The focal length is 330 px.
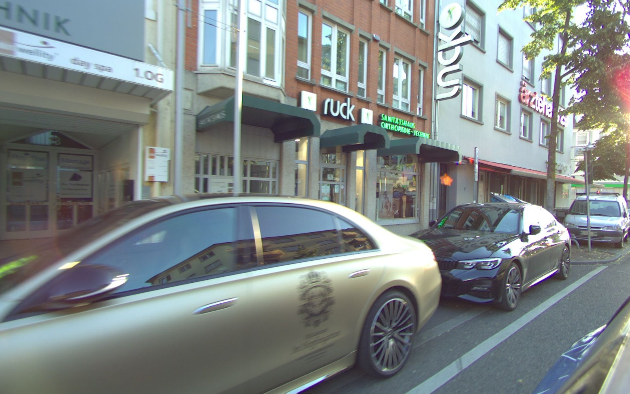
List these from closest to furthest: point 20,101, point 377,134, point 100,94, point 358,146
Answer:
point 20,101
point 100,94
point 377,134
point 358,146

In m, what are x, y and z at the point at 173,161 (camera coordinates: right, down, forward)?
(-2.53, -0.56, 5.98)

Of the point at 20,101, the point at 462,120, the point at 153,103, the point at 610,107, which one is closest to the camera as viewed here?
the point at 20,101

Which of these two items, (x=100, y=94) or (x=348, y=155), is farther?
(x=348, y=155)

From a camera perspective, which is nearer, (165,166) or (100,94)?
(100,94)

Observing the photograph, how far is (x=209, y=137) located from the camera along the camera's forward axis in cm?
645

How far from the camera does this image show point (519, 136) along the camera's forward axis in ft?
56.3

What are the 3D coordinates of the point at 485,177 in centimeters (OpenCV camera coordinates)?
(807, -72, 1502)

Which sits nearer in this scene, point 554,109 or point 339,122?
point 339,122

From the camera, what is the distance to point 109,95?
4.96m

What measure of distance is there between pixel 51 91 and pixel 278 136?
4.00 m

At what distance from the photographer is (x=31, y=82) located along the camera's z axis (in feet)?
14.3

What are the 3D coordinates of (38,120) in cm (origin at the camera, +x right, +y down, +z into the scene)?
(-448, -115, 536)

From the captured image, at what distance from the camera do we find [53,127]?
19.4ft

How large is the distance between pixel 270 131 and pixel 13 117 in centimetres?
438

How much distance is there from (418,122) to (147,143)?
27.8 feet

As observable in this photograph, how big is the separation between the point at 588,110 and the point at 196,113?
29.9 feet

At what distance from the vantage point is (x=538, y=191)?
65.3 feet

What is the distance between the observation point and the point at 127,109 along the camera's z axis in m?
5.11

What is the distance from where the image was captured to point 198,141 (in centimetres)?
638

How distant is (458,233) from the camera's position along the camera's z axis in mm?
5077

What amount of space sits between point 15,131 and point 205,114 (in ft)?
18.2

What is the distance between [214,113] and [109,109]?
5.02 feet
